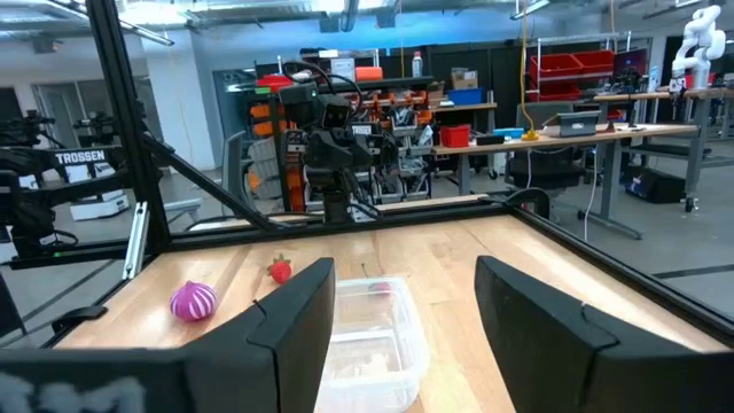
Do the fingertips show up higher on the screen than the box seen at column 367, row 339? yes
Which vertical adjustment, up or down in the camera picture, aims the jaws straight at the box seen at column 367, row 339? down
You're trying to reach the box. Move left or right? left
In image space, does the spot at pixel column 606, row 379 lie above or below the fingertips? below
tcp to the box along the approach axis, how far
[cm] 23.7
